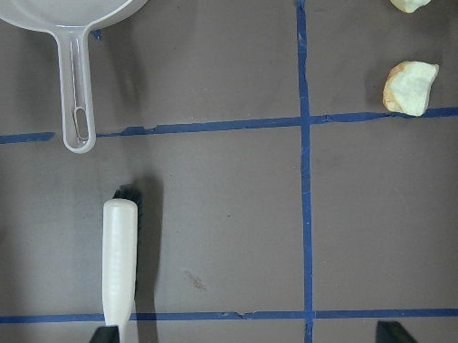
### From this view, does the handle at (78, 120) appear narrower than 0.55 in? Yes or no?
No.

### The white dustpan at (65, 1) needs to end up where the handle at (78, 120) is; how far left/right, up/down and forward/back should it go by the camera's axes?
Right: 1.3 in; down: 5.8 in; back: 2.1 in.

